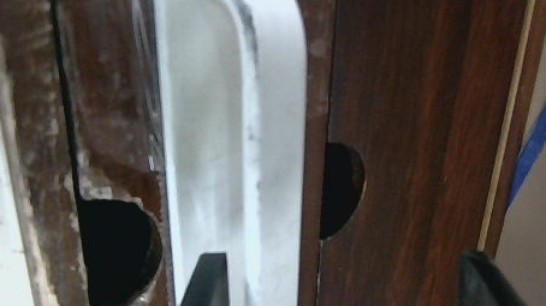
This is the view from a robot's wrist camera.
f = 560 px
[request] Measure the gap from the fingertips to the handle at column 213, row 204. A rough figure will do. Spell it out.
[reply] four centimetres
